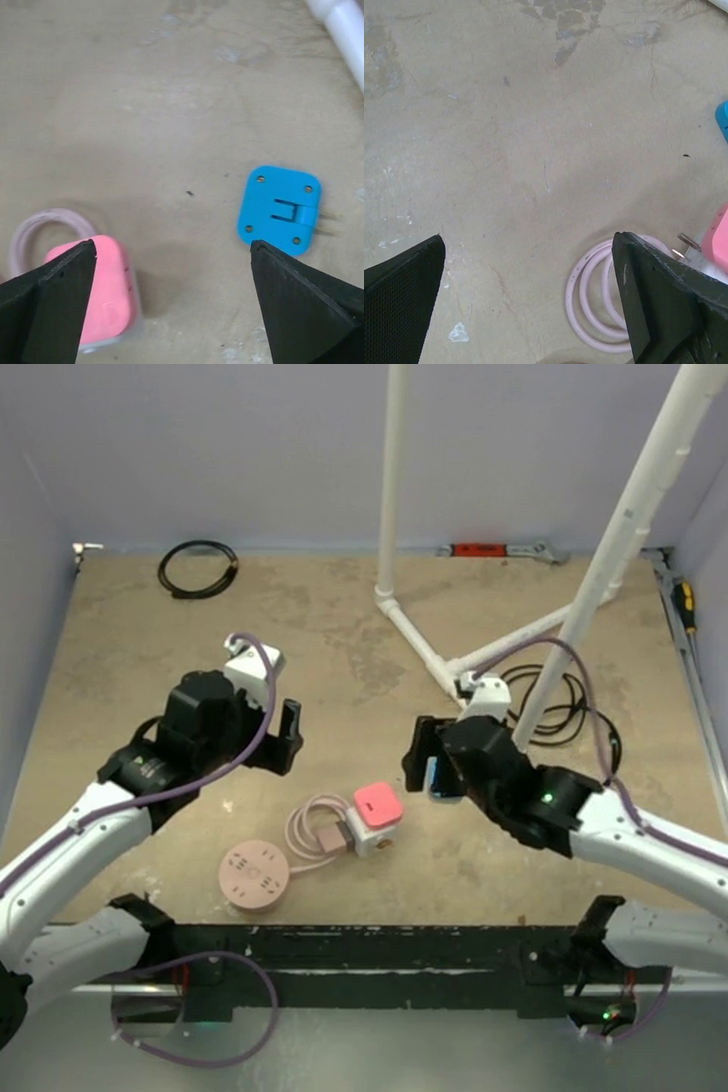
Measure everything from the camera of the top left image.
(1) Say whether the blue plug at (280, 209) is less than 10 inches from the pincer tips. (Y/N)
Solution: Y
